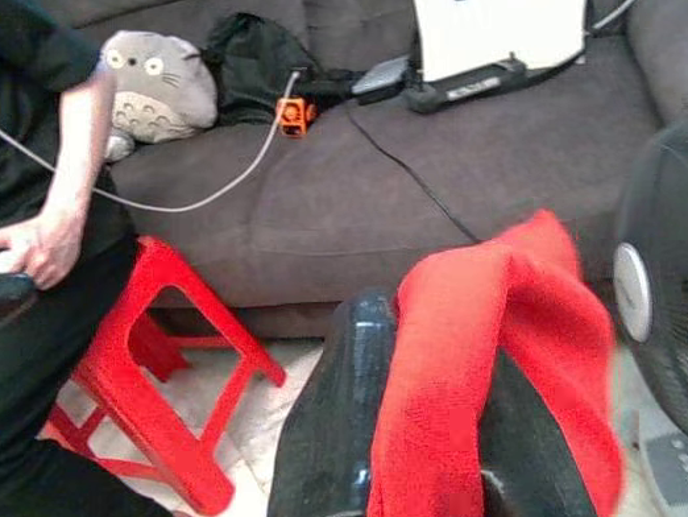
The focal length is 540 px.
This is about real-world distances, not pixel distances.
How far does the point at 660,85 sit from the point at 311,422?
2.558 feet

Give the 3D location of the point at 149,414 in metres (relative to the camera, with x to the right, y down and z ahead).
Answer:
(-0.317, 0.255, 0.884)

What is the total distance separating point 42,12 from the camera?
0.75 meters

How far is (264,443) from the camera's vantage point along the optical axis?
1.08 metres

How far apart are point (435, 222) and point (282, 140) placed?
43.6cm

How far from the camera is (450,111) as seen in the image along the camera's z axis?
887mm

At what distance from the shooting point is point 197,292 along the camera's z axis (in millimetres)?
999

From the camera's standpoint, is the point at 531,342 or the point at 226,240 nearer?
the point at 531,342

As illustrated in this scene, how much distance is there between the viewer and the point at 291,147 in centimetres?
106.4

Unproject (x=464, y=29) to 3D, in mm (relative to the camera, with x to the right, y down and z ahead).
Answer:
(217, -412, 945)

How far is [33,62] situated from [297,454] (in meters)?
0.86

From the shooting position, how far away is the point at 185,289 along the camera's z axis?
0.98 m

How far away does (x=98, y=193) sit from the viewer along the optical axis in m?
0.84

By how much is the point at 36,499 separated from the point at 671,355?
0.78 metres

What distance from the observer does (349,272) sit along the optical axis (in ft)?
3.00

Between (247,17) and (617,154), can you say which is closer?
(617,154)

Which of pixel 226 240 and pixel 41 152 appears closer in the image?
pixel 41 152

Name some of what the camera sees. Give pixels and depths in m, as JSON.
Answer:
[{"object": "red fabric", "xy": [472, 381], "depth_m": 0.062}]
